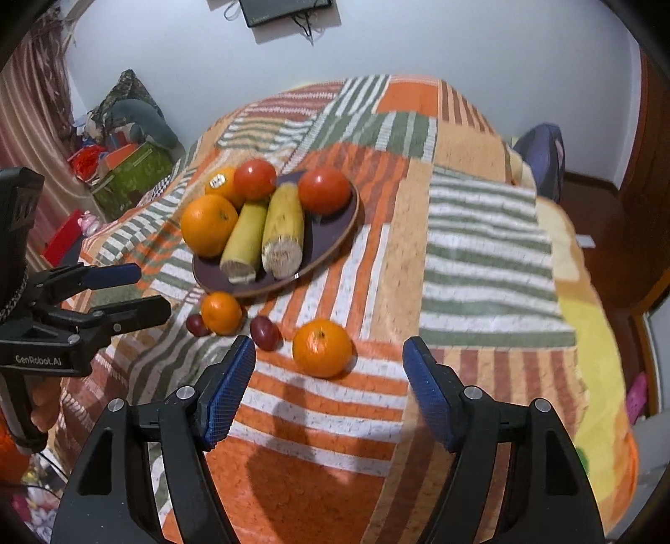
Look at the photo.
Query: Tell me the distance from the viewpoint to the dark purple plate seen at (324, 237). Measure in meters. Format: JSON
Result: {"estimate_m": 0.225}
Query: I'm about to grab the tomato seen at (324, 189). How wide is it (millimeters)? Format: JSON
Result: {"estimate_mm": 49}
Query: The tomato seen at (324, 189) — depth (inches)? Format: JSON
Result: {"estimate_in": 8.8}
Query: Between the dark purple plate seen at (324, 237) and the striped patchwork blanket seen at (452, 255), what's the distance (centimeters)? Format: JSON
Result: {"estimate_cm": 11.0}
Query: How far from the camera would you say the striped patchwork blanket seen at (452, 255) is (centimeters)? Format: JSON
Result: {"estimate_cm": 19.3}
